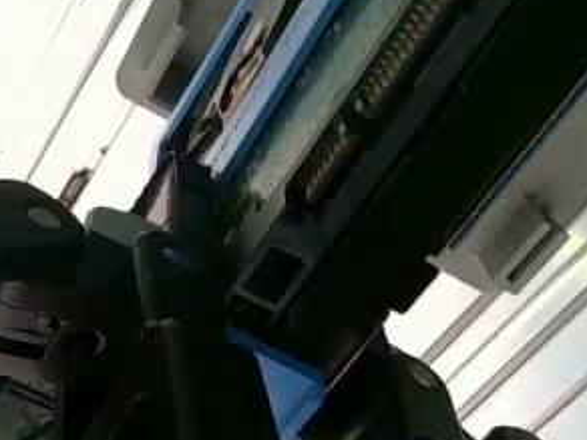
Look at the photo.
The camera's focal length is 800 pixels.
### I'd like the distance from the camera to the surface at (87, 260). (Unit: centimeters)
11.2 cm

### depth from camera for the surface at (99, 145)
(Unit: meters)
0.356 m

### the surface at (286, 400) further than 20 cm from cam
no

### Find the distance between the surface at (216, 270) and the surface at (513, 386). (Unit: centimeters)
34.8 cm

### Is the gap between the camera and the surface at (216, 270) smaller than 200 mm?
yes

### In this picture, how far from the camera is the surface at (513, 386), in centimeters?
43.4 cm

